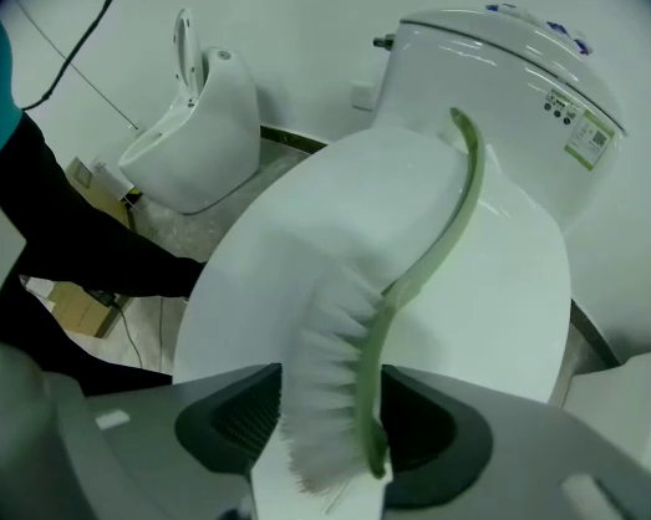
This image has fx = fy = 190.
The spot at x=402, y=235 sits 15.4cm from the camera.
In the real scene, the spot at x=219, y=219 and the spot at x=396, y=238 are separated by 87.7cm, point to point.
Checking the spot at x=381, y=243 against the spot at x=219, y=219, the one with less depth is the spot at x=381, y=243.
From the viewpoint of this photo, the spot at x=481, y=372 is 11.2cm away.
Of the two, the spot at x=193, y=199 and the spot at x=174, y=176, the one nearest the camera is the spot at x=174, y=176.
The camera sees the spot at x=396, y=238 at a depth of 15.3cm.
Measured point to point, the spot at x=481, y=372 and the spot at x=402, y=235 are 13.8cm apart.
